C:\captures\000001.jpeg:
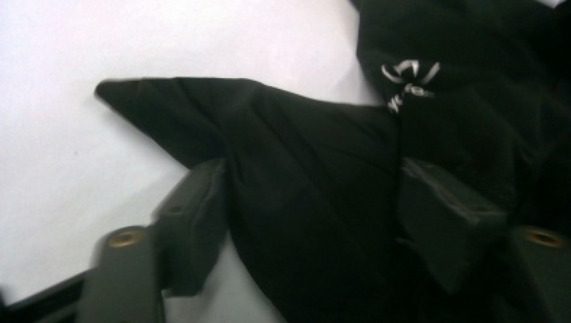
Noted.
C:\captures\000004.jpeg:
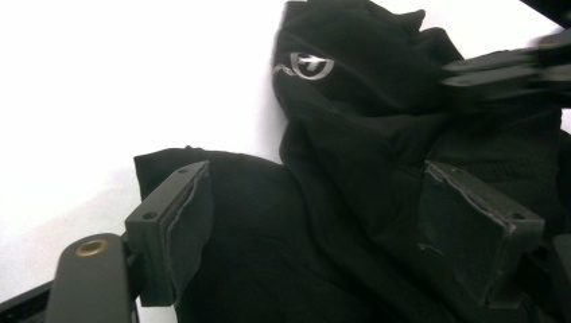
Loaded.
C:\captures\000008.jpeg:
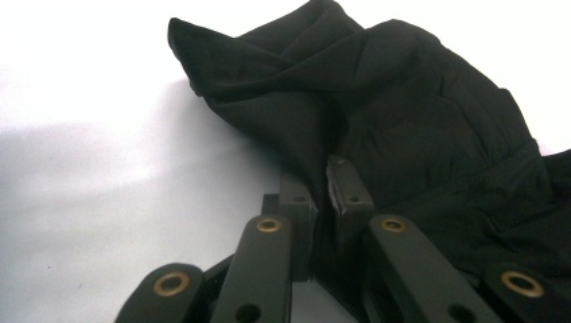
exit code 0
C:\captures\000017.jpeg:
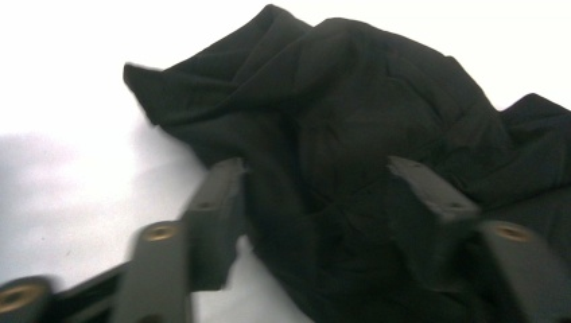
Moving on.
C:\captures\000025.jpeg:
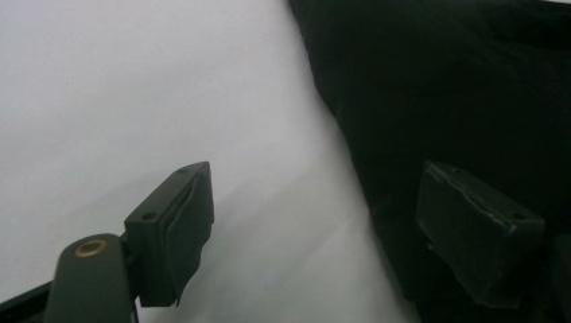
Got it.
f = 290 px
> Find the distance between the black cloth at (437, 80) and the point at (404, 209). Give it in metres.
About 0.074 metres.
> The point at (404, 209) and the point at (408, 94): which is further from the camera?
The point at (408, 94).
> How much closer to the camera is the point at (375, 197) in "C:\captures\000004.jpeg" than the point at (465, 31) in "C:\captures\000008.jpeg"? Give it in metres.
0.072 metres.
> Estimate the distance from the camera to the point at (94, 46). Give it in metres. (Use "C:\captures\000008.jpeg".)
About 0.140 metres.
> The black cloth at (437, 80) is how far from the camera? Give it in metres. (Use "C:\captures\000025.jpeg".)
About 0.148 metres.
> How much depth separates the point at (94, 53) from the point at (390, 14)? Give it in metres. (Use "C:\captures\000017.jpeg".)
About 0.071 metres.
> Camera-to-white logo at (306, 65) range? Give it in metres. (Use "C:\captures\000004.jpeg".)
About 0.192 metres.
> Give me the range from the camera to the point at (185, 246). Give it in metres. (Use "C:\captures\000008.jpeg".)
About 0.113 metres.
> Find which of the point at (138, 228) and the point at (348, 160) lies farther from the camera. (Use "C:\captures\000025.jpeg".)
The point at (348, 160).
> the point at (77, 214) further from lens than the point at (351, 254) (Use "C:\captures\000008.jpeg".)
Yep.
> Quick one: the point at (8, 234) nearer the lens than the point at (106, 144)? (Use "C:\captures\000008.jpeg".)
Yep.
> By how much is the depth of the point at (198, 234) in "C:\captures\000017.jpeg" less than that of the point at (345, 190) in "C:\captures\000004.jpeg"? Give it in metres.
0.085 metres.
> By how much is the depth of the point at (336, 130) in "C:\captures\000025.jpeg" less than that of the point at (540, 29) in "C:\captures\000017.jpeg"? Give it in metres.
0.122 metres.
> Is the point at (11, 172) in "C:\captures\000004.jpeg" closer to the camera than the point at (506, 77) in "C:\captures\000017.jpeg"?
Yep.
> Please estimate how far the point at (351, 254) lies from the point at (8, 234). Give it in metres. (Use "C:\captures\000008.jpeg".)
About 0.115 metres.
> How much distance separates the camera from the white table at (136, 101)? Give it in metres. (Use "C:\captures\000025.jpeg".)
About 0.135 metres.
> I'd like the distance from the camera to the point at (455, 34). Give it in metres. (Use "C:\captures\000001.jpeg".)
About 0.165 metres.
